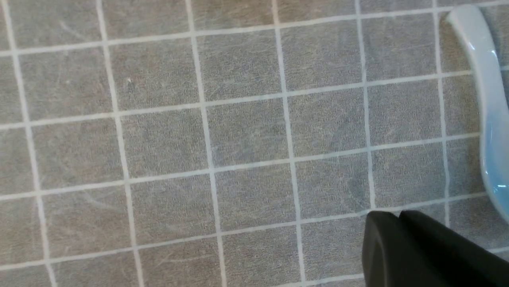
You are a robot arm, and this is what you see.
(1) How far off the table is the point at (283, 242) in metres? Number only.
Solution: 0.000
